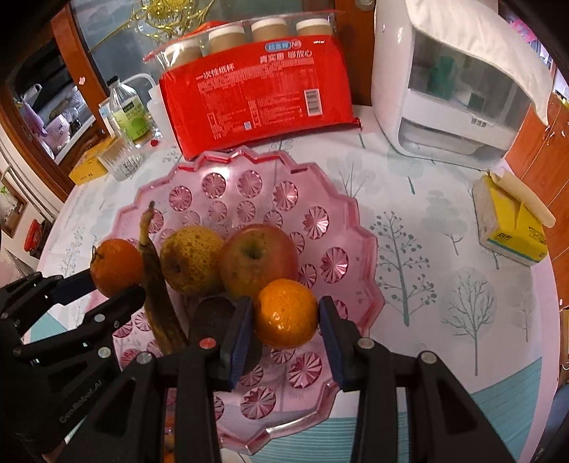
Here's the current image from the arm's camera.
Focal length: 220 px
> open gripper how much for the small orange at (287, 307)?
approximately 3.3 centimetres
> Give the depth of the small orange at (287, 307) relative to the camera.
approximately 10.7 centimetres
> What's the as-the-crow-flies distance from the cloth at (418, 206) to the small orange at (287, 307)?
approximately 22.7 centimetres
